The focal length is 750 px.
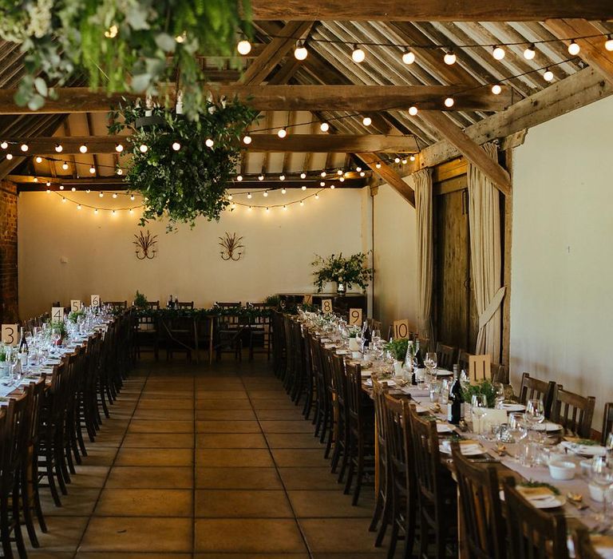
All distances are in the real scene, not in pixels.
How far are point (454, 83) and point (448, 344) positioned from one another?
417cm

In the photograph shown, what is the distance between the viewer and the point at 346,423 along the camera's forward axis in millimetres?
5918

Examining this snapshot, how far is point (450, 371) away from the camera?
6492mm

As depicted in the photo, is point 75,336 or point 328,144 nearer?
point 75,336

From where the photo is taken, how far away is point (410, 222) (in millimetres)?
13602

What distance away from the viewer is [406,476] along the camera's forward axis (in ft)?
13.4

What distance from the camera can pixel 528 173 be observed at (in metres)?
8.21

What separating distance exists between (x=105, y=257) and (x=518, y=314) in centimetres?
1065

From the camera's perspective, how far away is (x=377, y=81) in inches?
436

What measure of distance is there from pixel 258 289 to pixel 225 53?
14880 mm

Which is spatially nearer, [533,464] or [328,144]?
[533,464]

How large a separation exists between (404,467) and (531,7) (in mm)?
3484

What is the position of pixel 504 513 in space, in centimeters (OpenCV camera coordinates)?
(71, 84, 269)

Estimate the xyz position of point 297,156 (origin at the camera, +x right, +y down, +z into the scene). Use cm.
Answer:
(-20, -268, 1633)

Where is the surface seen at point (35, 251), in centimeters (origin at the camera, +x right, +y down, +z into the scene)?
(-595, -62, 1641)

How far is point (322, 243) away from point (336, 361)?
35.6 feet

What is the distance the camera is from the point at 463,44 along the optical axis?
8.22m

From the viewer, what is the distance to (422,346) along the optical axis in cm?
770

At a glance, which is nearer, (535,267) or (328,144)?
(535,267)

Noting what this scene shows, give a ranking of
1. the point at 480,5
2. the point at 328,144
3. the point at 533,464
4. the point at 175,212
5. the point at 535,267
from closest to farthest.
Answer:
the point at 533,464
the point at 480,5
the point at 175,212
the point at 535,267
the point at 328,144

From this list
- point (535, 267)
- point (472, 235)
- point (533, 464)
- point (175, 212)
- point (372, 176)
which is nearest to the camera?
point (533, 464)

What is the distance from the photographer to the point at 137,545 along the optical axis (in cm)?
457

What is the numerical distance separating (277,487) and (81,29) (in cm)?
453
